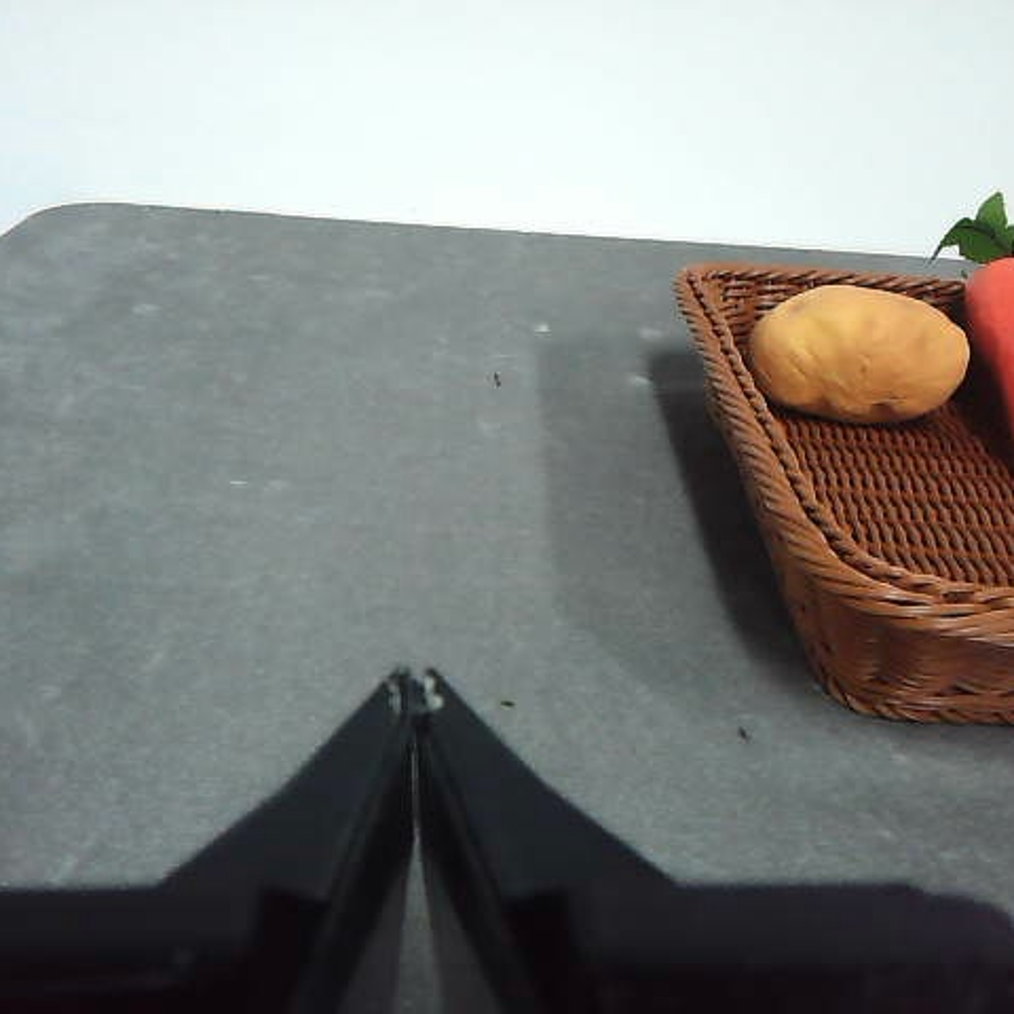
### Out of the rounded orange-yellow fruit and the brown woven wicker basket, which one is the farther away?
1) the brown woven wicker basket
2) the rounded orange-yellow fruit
2) the rounded orange-yellow fruit

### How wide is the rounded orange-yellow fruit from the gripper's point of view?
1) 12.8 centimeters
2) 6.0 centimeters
2) 6.0 centimeters

